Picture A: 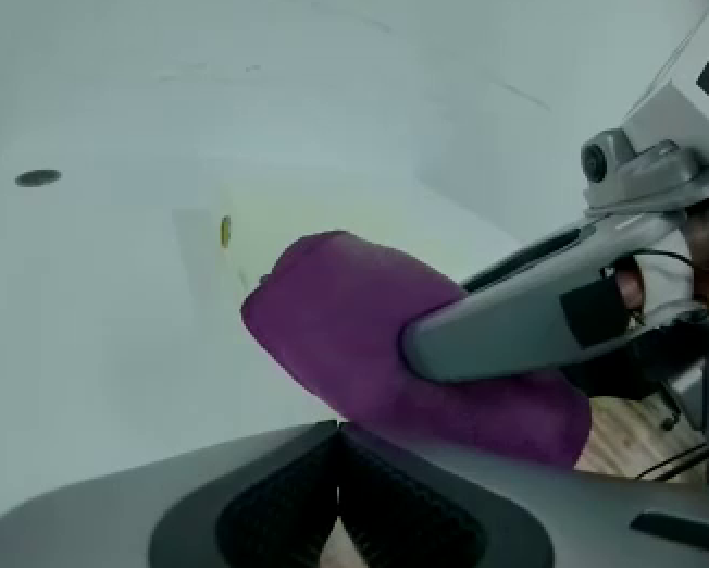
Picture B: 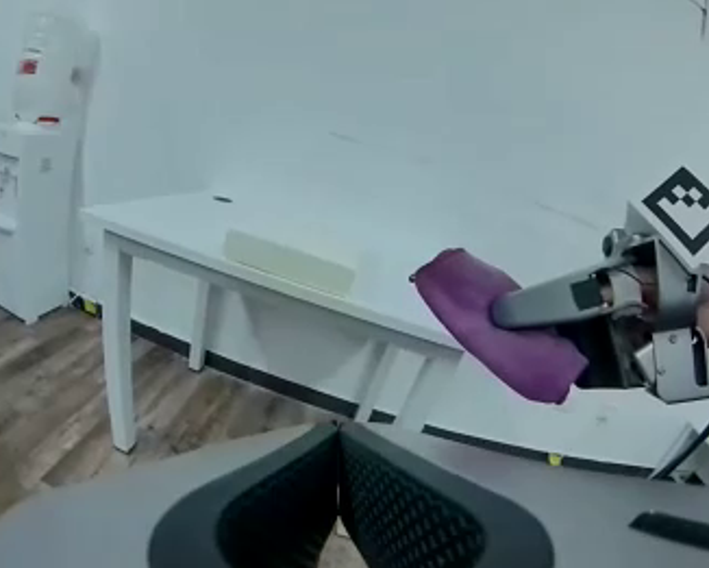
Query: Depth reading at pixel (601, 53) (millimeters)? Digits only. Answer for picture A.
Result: 910
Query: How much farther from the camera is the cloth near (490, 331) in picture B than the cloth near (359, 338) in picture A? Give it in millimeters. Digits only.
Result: 113
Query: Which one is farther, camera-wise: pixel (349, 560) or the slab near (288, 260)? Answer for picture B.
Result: pixel (349, 560)
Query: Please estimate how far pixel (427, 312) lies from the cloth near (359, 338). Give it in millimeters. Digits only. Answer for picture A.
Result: 29
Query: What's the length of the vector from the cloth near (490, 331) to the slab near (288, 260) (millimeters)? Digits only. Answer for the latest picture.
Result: 408
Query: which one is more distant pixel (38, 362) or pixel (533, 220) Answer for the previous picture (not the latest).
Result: pixel (533, 220)
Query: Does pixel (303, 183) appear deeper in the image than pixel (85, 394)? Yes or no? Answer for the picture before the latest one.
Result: Yes
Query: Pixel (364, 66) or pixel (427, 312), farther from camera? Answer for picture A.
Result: pixel (364, 66)
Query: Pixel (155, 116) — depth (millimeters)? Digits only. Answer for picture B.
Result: 1075
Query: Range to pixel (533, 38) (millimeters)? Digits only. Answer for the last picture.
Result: 895
